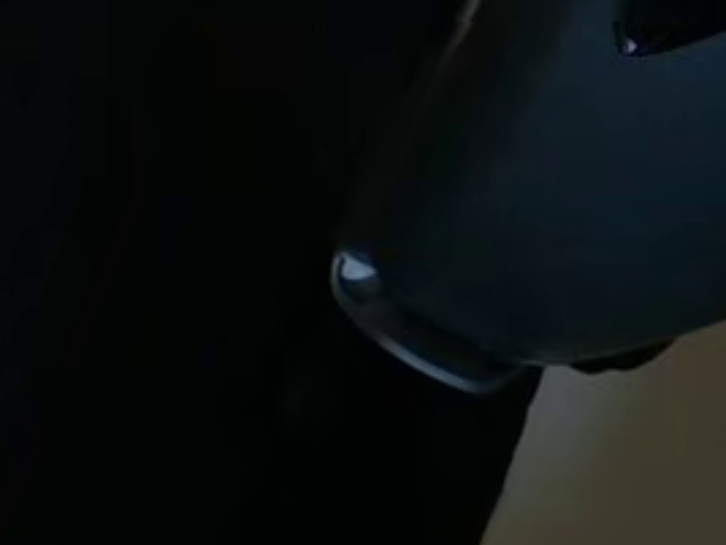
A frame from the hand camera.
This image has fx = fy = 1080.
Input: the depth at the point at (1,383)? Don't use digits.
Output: Five hundred ten millimetres.
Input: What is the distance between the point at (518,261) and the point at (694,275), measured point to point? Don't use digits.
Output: Thirty millimetres.
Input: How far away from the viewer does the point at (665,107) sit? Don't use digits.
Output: One hundred thirty-five millimetres.
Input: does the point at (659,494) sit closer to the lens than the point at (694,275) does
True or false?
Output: False.
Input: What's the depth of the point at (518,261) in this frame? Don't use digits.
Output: One hundred eighty-five millimetres.
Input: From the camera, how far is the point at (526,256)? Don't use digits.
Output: One hundred eighty-one millimetres.
